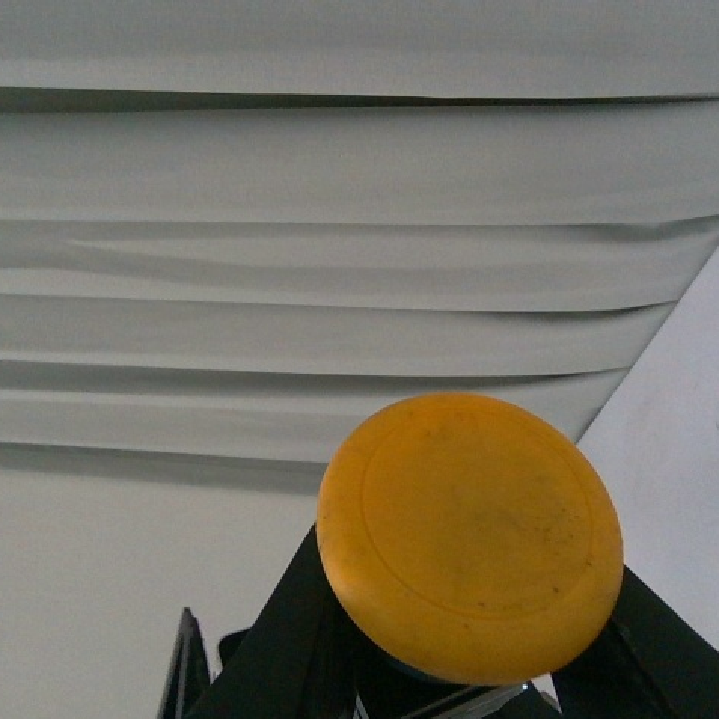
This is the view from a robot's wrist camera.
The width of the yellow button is four centimetres.
